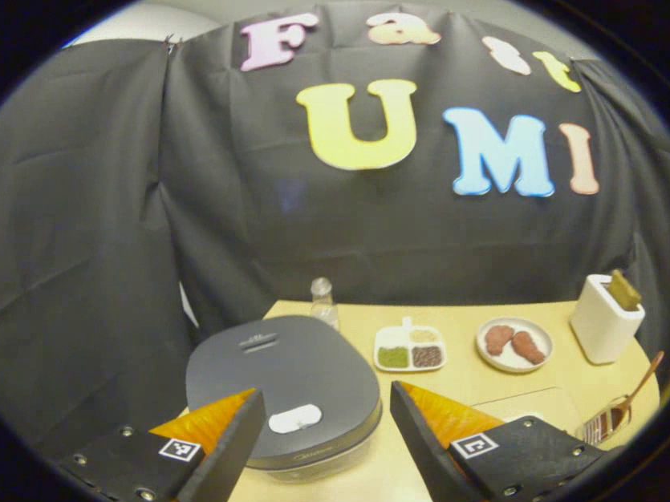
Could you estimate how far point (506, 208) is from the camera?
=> 25.8 inches.
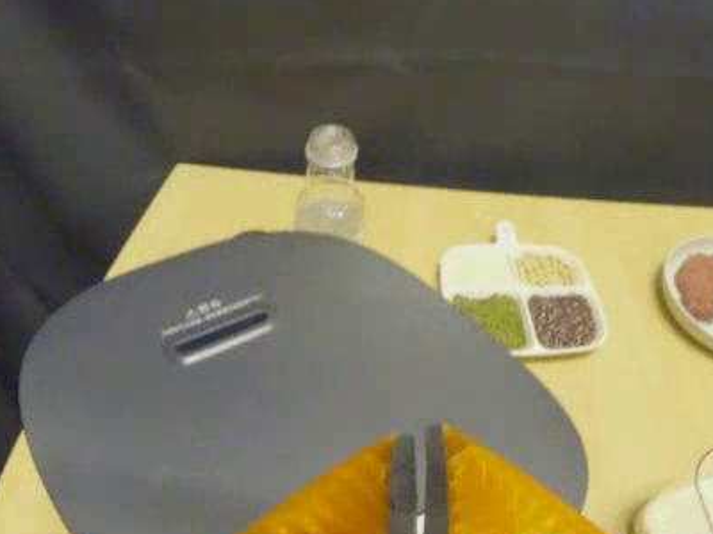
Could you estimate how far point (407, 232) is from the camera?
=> 27.3 inches.
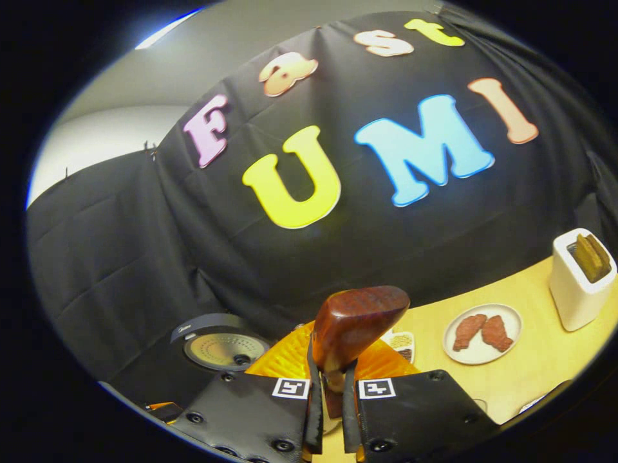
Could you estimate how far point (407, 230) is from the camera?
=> 23.0 inches.
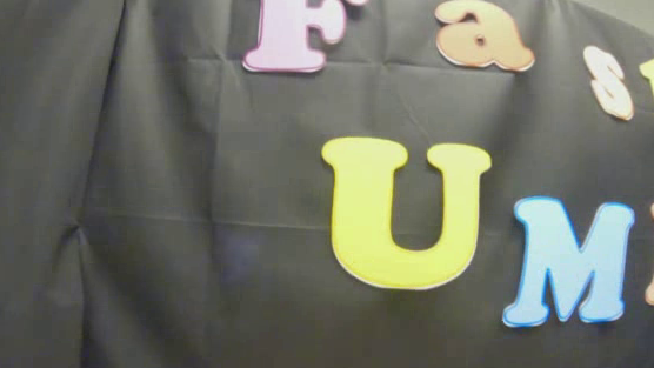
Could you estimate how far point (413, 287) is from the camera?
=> 28.6 inches.
